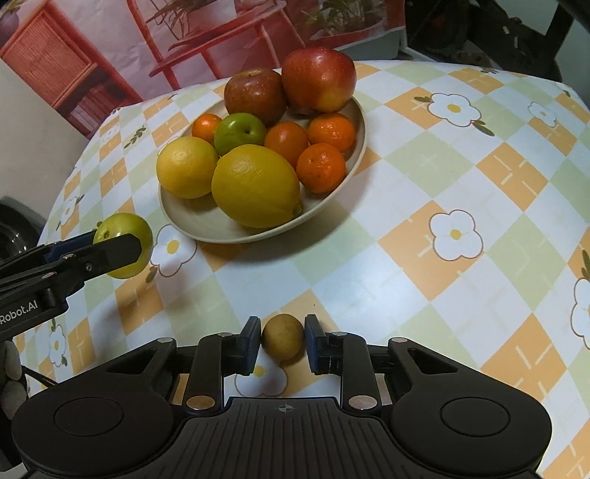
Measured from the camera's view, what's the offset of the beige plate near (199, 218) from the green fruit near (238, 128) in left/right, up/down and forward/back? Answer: 3.7 cm left; 7.0 cm down; 2.8 cm forward
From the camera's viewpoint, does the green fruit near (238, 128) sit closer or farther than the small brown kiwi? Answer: farther
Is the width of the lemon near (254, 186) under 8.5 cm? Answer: yes
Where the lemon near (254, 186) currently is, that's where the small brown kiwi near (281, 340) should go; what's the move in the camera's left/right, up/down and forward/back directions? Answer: 1.7 cm left; 8.6 cm up; 3.7 cm forward
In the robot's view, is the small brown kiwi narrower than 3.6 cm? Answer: yes
